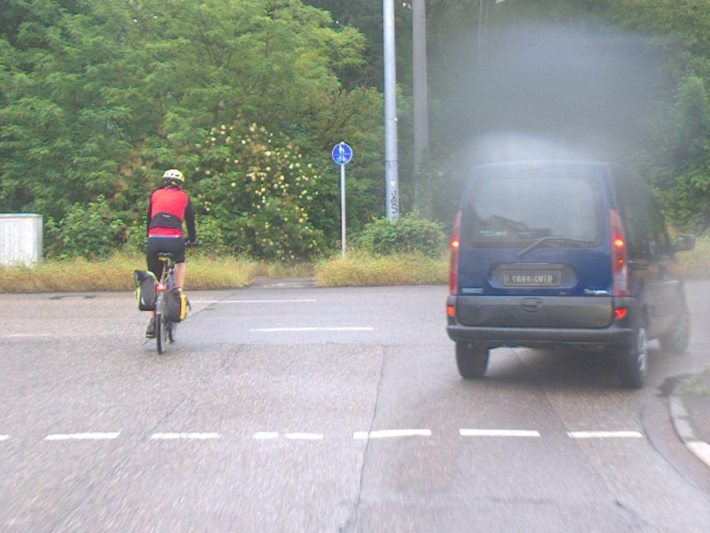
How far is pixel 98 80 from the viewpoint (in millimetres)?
30622

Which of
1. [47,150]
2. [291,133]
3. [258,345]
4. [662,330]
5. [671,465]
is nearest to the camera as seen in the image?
[671,465]

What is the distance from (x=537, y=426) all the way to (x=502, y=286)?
1.77 metres

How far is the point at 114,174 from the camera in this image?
29.3m

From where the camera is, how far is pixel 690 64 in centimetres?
3383

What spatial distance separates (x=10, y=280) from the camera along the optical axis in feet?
80.4

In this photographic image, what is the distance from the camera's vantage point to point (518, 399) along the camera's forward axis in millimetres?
9329

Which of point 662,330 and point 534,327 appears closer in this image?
point 534,327

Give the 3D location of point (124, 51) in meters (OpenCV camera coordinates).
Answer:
(-5.66, -5.04, 30.21)

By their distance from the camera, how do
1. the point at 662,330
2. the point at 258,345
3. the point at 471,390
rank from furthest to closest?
the point at 258,345 → the point at 662,330 → the point at 471,390

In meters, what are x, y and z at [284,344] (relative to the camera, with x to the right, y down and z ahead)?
(-0.74, 0.79, 13.10)

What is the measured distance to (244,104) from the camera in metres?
30.7

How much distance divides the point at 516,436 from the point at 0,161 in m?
26.5

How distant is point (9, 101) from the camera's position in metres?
34.2

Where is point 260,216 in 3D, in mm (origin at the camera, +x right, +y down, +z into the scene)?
(-2318, -1175, 30284)

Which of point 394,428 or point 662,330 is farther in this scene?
point 662,330

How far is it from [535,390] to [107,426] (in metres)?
3.37

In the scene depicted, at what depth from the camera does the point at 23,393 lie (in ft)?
33.1

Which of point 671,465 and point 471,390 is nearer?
point 671,465

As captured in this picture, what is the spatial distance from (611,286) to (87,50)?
76.8 ft

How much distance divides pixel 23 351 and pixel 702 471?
8209mm

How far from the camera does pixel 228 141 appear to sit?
30.3 metres

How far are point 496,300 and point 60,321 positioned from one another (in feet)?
25.9
